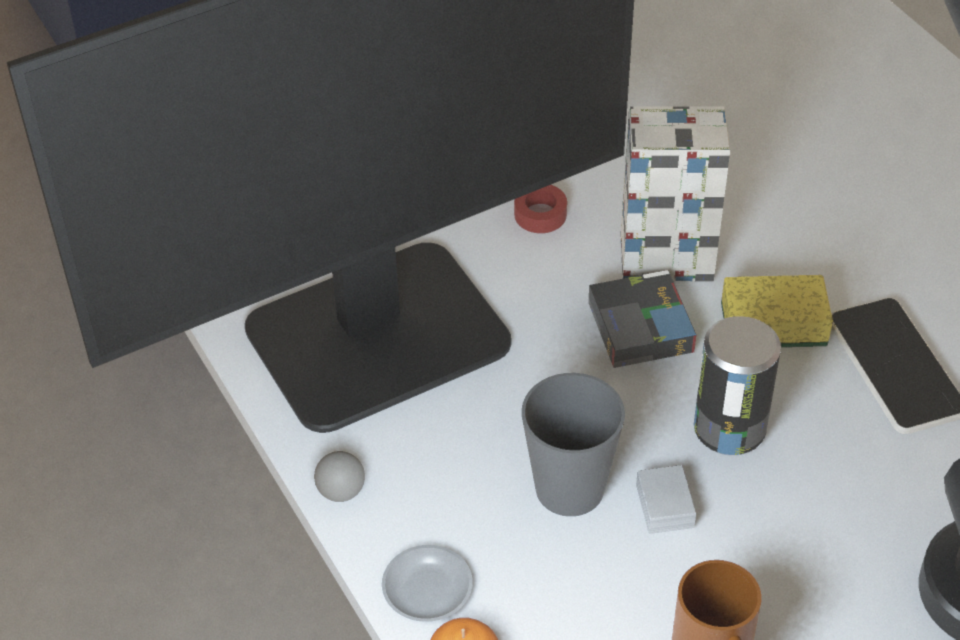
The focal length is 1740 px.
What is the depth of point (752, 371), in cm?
148.3
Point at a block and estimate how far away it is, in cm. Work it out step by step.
Position in the image: (665, 499)
Edge pixels: (658, 468), (673, 530)
Size in pixels = sqrt((673 - 658)^2 + (530 - 468)^2) = 64 px
Real size ≈ 5.7 cm
Distance = focal length * real size / size in pixels = 1740 * 5.7 / 64 = 155.0 cm
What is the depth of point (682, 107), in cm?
162.6
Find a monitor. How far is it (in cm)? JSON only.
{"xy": [314, 174], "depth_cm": 147.8}
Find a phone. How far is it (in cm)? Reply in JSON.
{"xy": [897, 365], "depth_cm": 163.0}
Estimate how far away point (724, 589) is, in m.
1.422
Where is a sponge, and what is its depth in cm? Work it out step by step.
Position in the image: (782, 306)
Edge pixels: (723, 313), (830, 310)
Size in pixels = sqrt((830 - 723)^2 + (313 - 310)^2) = 107 px
Real size ≈ 10.0 cm
Distance = focal length * real size / size in pixels = 1740 * 10.0 / 107 = 162.6 cm
